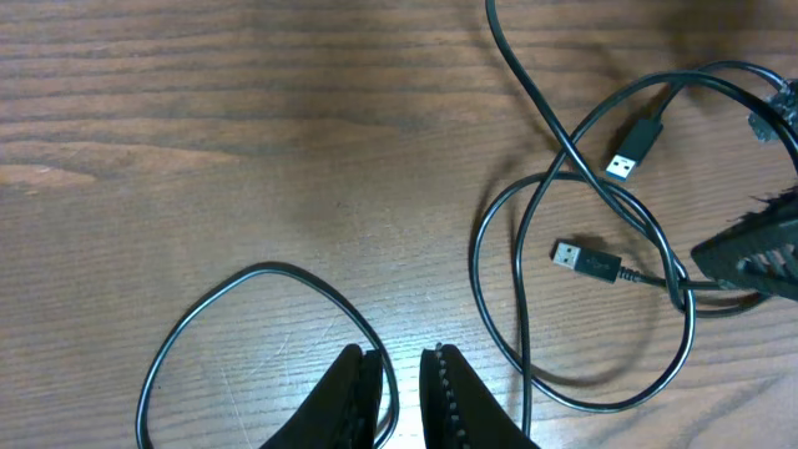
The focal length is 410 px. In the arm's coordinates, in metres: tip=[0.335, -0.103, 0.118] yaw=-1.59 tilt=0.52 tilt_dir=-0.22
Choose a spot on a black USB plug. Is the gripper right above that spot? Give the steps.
Black USB plug: pixel (596, 263)
Spot straight below the gripper: (374, 298)
Error right in the picture ≈ 0.124 m
Error up in the picture ≈ 0.019 m
Picture right, in the arm's axes = (cos(yaw), sin(yaw)) = (cos(-1.59), sin(-1.59)) = (-0.019, -1.000)
Picture up, in the arm's axes = (-sin(yaw), cos(yaw)) = (1.000, -0.019)
Move = error right · picture right + error up · picture up = 0.124 · (-0.019, -1.000) + 0.019 · (1.000, -0.019) = (0.017, -0.124) m
Goal = tip + move = (0.335, -0.103) + (0.017, -0.124) = (0.352, -0.227) m
Length of the move = √(0.017² + (-0.124)²) = 0.125 m
Lined up (within 0.02 m)? 0.125 ≥ 0.02, so no
